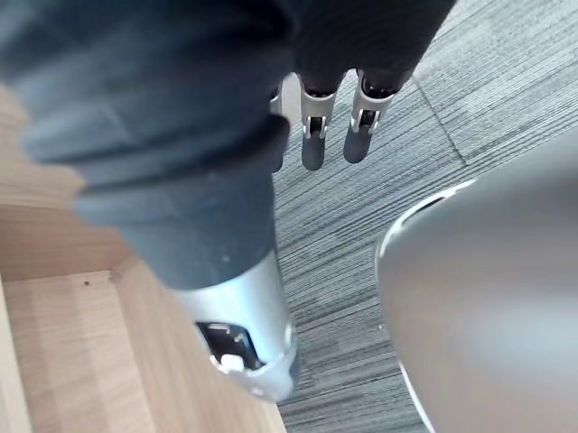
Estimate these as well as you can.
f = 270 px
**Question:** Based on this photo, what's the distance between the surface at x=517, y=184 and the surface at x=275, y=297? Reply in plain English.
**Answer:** The straight-line distance between the surface at x=517, y=184 and the surface at x=275, y=297 is 10.7 cm.

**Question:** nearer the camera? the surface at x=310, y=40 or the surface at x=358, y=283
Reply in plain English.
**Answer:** In this photo, of the surface at x=310, y=40 and the surface at x=358, y=283, the one closer to the camera is the surface at x=310, y=40.

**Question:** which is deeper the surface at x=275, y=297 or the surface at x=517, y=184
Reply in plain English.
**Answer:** When the surface at x=275, y=297 and the surface at x=517, y=184 are compared by camera distance, the farther is the surface at x=517, y=184.

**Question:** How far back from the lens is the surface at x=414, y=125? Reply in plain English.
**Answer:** From the viewpoint of this photo, the surface at x=414, y=125 is 52.8 cm away.

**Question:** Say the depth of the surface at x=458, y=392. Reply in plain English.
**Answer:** Looking through the camera, the surface at x=458, y=392 is about 9.6 cm away.

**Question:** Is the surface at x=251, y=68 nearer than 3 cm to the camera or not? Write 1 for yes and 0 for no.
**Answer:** 0

